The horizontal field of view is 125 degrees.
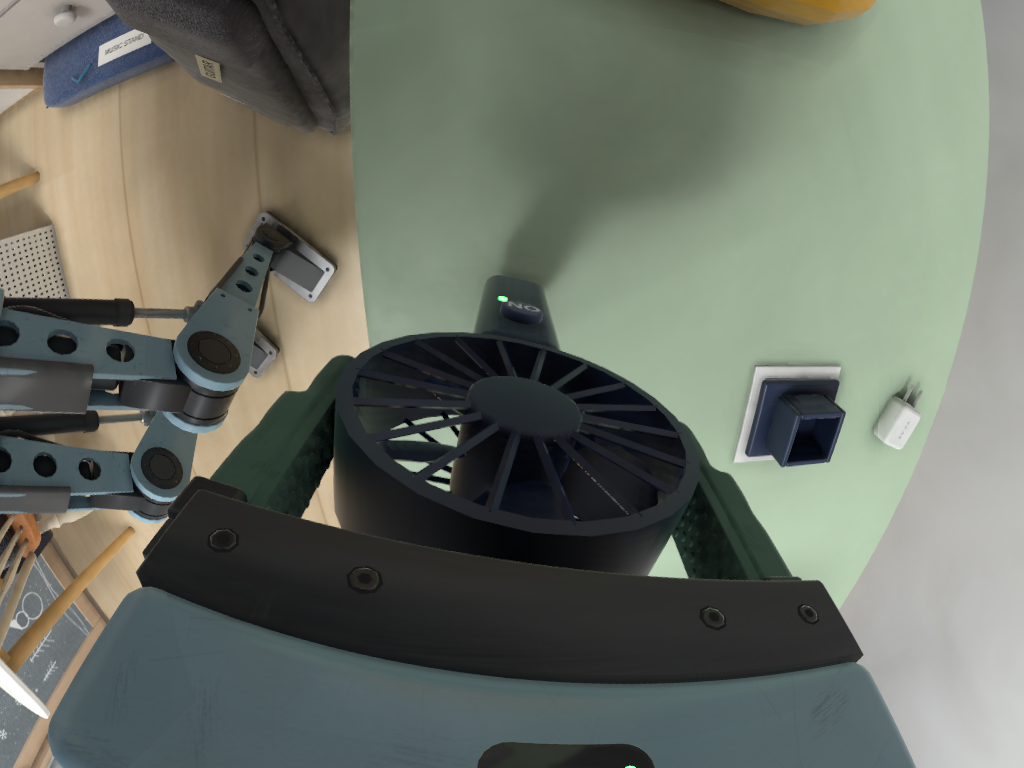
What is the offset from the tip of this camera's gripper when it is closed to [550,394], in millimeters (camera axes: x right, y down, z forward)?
(11, -7, -19)

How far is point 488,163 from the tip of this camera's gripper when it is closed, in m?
0.190

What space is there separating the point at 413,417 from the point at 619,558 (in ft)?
0.317

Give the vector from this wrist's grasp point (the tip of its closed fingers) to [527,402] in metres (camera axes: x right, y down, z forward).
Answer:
(0.004, -0.006, -0.027)

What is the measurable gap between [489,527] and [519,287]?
0.182 metres

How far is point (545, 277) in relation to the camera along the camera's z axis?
30.2 cm

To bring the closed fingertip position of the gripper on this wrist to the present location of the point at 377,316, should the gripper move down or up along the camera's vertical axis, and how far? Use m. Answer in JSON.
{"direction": "up", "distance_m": 0.057}

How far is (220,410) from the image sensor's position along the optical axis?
1.492ft

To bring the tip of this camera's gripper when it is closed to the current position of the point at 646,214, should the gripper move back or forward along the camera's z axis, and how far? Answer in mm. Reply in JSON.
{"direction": "forward", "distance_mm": 131}

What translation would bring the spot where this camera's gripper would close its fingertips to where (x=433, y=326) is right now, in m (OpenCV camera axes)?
(-0.054, -0.050, 0.164)

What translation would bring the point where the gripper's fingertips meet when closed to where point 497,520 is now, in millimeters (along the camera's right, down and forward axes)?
(-3, 14, -71)

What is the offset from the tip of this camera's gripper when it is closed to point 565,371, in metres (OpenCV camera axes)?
(0.019, -0.015, 0.016)

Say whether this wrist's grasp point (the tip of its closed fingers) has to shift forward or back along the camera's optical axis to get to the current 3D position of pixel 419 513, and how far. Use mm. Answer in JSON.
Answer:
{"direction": "back", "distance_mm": 68}

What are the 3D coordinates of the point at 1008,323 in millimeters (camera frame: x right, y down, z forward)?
(991, -121, 547)

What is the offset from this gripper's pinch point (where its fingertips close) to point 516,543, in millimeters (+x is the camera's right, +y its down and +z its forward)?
(1, 19, -70)

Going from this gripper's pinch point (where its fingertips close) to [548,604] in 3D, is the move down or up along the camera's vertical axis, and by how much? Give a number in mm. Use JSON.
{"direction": "down", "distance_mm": 19}

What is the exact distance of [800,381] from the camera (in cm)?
32.5

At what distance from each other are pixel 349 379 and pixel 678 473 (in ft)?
0.298

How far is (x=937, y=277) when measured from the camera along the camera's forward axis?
0.292 m

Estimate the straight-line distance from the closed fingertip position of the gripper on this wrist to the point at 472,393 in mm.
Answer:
32
